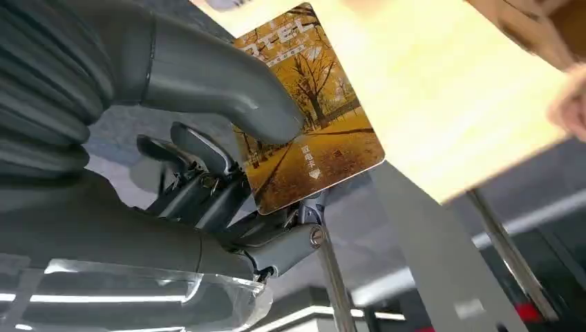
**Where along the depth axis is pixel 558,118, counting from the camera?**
14.2 inches

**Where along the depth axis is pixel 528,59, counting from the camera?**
11.4 inches

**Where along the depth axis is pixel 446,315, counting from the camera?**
30.3 inches

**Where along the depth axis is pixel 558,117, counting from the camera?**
14.2 inches

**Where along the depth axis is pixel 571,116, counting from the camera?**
13.8 inches

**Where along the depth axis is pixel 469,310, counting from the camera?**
29.6 inches

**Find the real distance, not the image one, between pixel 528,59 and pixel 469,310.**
27.3 inches

